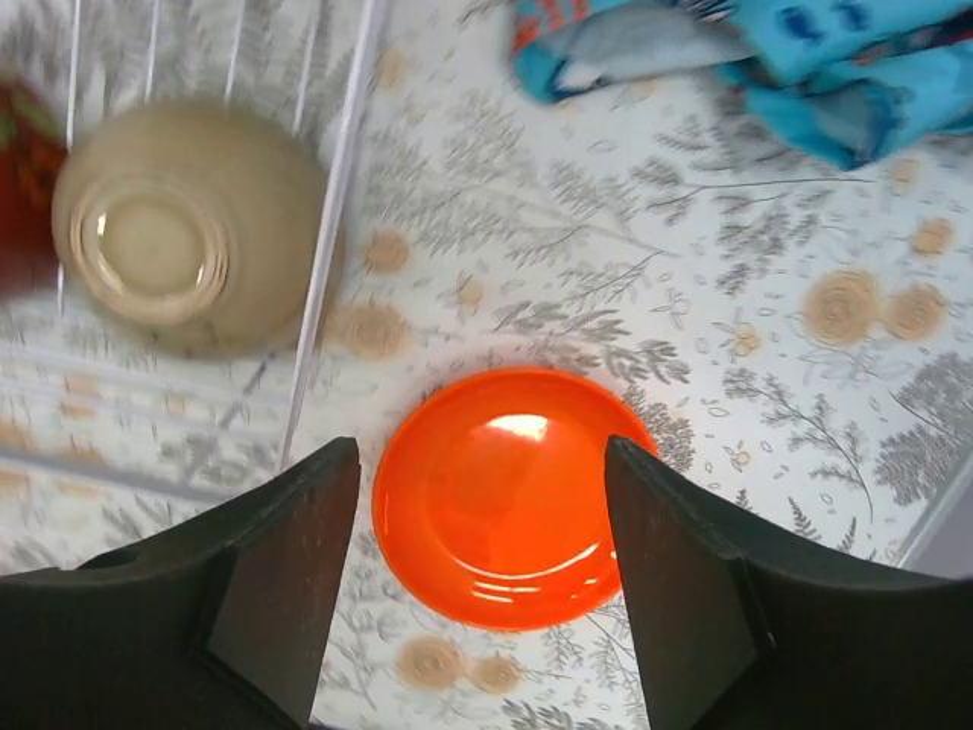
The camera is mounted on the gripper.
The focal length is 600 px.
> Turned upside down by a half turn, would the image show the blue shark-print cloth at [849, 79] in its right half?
No.
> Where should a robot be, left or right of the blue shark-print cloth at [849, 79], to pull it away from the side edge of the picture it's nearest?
Left.
